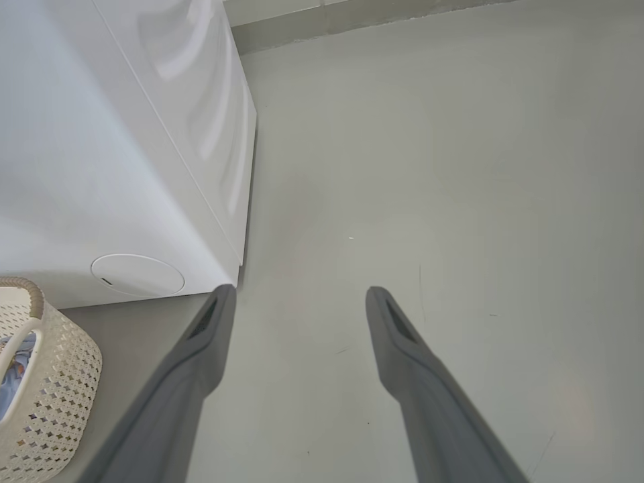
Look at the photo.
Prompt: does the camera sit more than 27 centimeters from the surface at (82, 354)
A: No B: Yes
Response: B

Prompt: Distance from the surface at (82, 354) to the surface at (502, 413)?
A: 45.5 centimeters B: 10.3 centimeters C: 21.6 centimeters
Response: A

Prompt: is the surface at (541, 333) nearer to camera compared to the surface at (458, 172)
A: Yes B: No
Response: A

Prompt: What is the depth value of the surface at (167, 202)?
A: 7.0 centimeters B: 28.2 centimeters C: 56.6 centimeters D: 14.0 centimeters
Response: B

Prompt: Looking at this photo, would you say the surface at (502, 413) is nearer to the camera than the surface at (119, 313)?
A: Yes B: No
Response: A

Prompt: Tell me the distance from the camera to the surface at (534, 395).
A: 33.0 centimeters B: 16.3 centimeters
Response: A

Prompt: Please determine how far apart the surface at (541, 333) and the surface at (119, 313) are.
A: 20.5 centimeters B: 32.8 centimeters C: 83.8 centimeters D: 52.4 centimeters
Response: D

